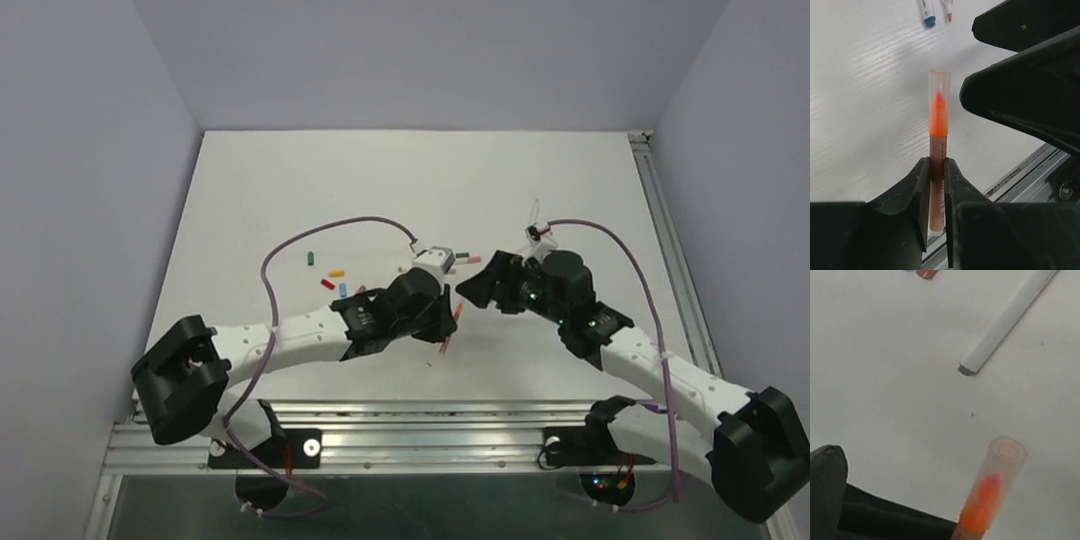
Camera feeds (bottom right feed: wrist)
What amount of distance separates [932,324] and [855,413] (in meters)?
0.120

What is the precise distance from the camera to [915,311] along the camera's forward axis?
0.399 meters

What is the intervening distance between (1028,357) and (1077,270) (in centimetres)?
5.9

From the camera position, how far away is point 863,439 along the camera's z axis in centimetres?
44.3

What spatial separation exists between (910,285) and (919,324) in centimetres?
3.6

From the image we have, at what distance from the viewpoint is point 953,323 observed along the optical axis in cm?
36.4

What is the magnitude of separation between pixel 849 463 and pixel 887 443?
5.8 centimetres

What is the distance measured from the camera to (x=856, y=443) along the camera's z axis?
451 millimetres

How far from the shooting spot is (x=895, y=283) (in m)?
0.421

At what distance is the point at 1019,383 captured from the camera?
314 millimetres

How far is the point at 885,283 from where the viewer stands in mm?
433

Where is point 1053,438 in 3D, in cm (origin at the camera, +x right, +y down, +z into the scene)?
(6.2, 1.9, 29.2)

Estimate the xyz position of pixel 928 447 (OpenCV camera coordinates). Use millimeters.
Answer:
(-11, 30, 376)

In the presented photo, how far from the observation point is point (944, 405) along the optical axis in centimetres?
36.6

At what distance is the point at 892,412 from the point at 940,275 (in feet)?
0.369

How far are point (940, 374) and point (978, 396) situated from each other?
0.043 meters

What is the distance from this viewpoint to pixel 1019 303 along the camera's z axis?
1.010 feet

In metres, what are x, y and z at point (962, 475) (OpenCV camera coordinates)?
(0.012, 0.046, 0.348)
